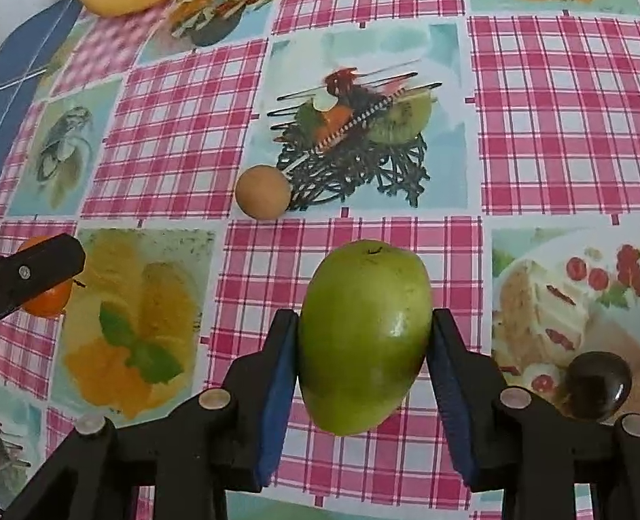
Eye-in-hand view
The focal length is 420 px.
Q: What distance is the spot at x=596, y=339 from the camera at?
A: The depth is 0.138 m.
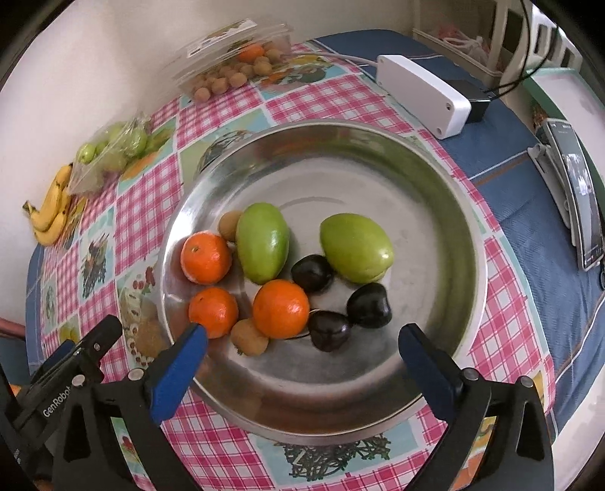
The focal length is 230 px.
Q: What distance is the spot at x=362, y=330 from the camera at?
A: The depth is 0.146 m.
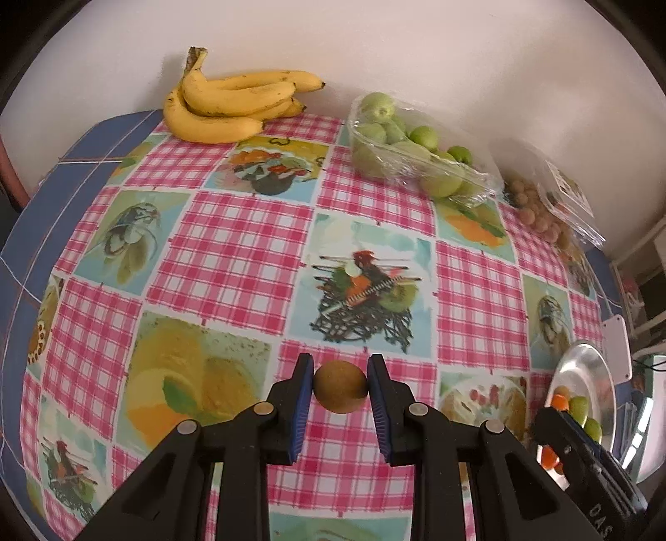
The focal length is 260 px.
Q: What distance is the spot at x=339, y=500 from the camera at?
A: The depth is 0.136 m.
